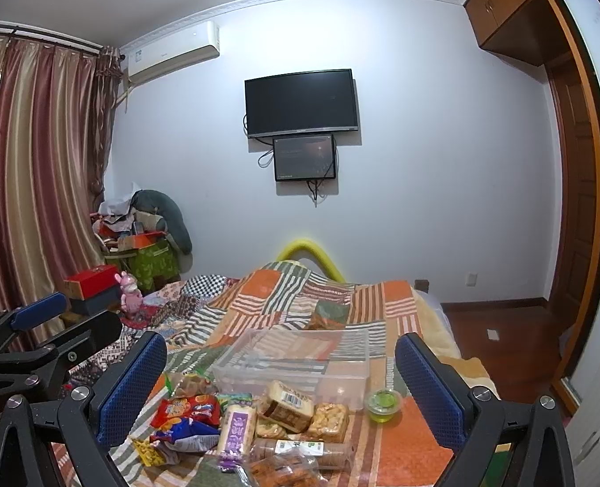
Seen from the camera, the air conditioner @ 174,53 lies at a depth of 1.53 meters.
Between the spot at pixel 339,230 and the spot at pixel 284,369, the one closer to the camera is the spot at pixel 284,369.
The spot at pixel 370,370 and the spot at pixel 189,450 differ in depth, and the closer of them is the spot at pixel 189,450.
